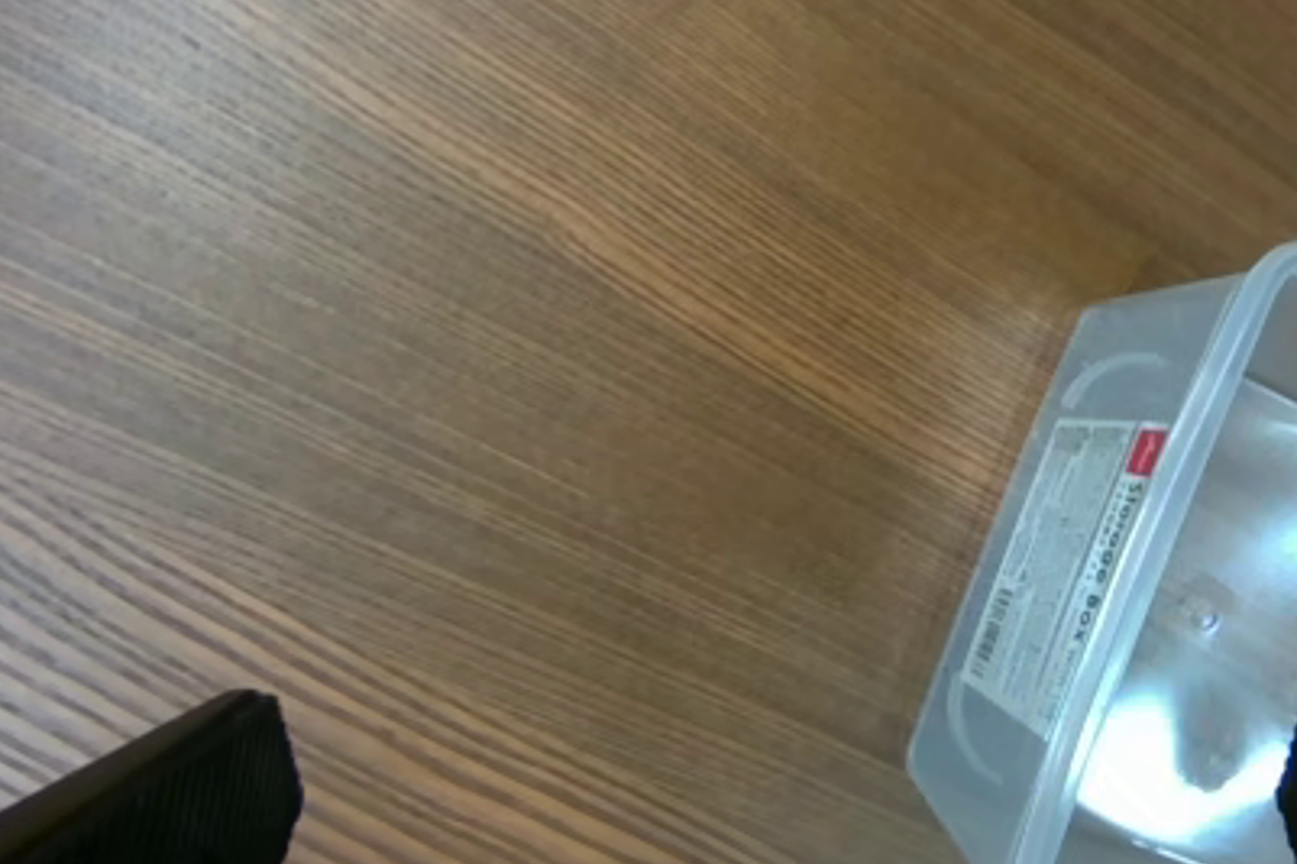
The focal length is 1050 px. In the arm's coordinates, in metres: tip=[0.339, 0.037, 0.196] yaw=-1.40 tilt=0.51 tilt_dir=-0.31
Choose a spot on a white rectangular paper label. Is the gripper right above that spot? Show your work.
White rectangular paper label: pixel (1078, 512)
Where the gripper would land: (605, 483)
Offset right in the picture ~ 0.117 m
Offset up in the picture ~ -0.004 m
Picture right, in the arm's axes = (cos(yaw), sin(yaw)) = (cos(-1.40), sin(-1.40)) = (0.170, -0.985)
Picture up, in the arm's axes = (-sin(yaw), cos(yaw)) = (0.985, 0.170)
Move = offset right * picture right + offset up * picture up = 0.117 * (0.170, -0.985) + (-0.004) * (0.985, 0.170) = (0.016, -0.116) m
Target = tip + move = (0.339, 0.037) + (0.016, -0.116) = (0.355, -0.079) m
Distance to move = sqrt(0.016**2 + (-0.116)**2) = 0.117 m
Lined up (within 0.02 m)? 0.117 >= 0.02, so no
